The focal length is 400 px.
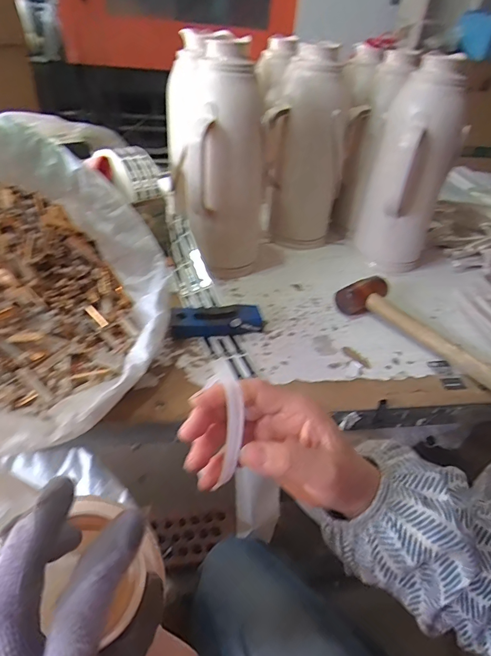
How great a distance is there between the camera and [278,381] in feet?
1.754

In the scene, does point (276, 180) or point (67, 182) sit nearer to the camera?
point (67, 182)

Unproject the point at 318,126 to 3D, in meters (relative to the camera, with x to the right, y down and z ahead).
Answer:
(0.131, -0.362, 0.727)

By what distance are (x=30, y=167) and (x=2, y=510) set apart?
0.412 m

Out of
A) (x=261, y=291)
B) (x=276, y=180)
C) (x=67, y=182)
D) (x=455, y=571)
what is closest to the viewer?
(x=455, y=571)

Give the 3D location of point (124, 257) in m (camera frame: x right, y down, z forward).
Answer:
(-0.159, -0.093, 0.529)

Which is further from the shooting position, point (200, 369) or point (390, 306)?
point (390, 306)

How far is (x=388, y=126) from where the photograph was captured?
28.78 inches

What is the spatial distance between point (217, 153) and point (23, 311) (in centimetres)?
36.0

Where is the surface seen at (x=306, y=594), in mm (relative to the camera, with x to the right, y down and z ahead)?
(70, 303, 459)

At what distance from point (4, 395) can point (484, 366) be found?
0.609 meters

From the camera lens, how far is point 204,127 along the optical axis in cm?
59.1

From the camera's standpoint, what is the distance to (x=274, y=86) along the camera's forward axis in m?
0.949

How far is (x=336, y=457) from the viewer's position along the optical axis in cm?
24.1

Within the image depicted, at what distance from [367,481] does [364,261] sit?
65.5 centimetres

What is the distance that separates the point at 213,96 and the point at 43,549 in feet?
2.024

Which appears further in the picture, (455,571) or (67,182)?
(67,182)

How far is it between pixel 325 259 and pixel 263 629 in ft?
2.110

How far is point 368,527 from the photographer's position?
0.273 m

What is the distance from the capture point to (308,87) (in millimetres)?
725

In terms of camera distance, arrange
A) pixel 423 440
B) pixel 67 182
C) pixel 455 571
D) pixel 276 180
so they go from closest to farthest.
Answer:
pixel 455 571, pixel 67 182, pixel 276 180, pixel 423 440

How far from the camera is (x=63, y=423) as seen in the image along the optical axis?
1.344 ft

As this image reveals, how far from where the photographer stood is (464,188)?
4.212 ft
